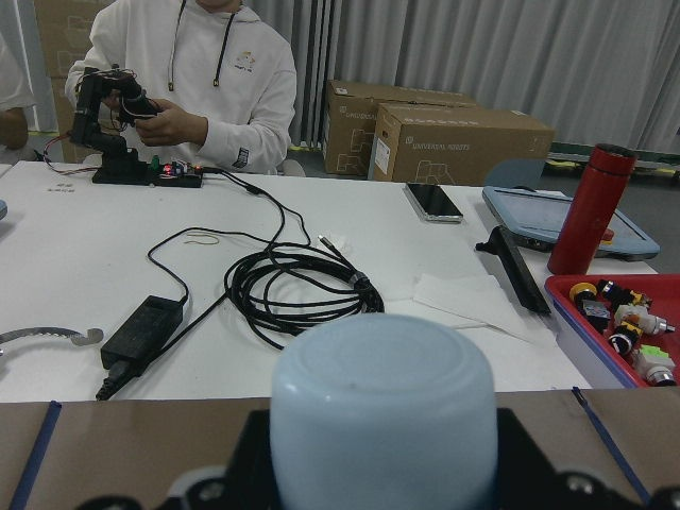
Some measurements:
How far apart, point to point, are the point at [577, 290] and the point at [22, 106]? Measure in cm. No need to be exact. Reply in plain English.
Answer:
The point at [577, 290] and the point at [22, 106] sit about 138 cm from each other.
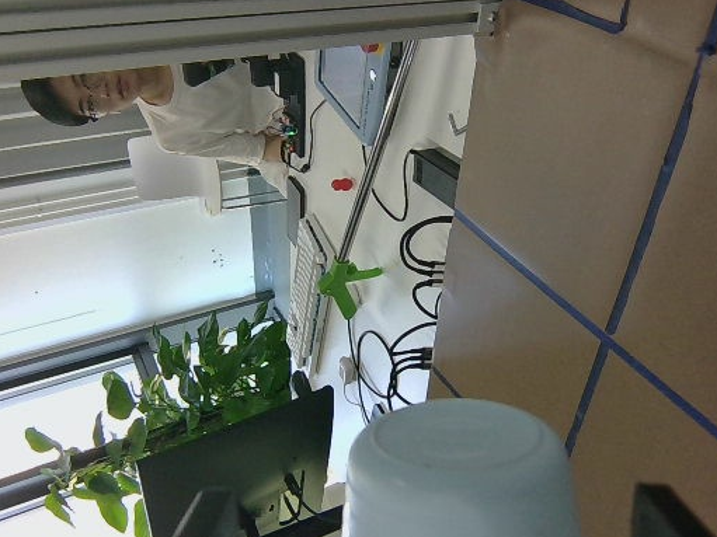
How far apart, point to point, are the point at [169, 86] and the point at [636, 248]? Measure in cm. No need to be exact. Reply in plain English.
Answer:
The point at [169, 86] and the point at [636, 248] sit about 116 cm from each other.
